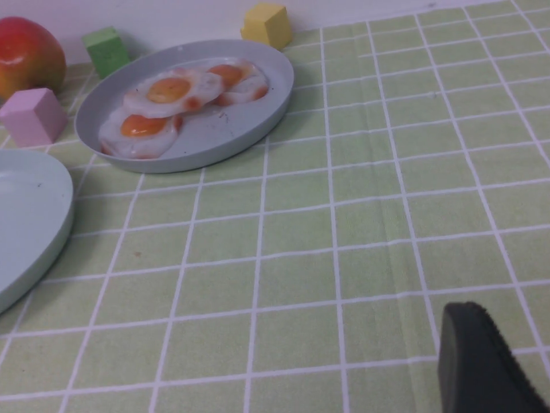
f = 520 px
Measured from the camera, the eggs @ column 168, row 91 is 0.460 metres away.
Measured from the camera, point column 187, row 355 is 0.282 metres away.
Measured from the camera, point column 42, row 112 is 0.463 metres away.
Measured from the camera, point column 83, row 166 is 0.436 metres away.
